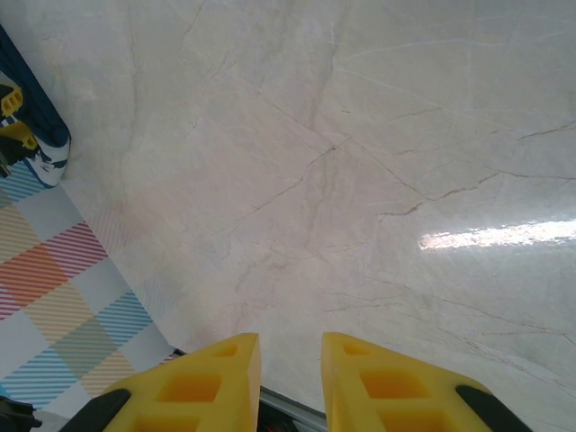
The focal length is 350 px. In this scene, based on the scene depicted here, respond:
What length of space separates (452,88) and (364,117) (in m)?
0.043

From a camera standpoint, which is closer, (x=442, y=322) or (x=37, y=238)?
(x=442, y=322)

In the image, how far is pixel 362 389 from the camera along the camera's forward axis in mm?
63

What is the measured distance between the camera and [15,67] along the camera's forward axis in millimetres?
436

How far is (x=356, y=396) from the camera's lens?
0.198ft

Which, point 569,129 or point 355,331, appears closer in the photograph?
point 569,129

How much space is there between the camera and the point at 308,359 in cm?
35.0

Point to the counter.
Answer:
[378, 180]

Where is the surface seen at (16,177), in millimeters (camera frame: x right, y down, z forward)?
(-505, -75, 661)

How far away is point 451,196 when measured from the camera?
16.6 centimetres

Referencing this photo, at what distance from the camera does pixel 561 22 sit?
0.112 meters

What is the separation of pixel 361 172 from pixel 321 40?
0.227 feet

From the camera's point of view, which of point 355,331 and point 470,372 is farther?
point 355,331

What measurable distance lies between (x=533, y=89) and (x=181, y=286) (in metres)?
0.458

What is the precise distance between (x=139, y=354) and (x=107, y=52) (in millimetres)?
645

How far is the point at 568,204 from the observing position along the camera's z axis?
0.446 ft

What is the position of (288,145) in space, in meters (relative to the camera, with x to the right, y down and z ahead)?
(0.003, -0.044, 0.217)

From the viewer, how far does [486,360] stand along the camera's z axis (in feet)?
0.663
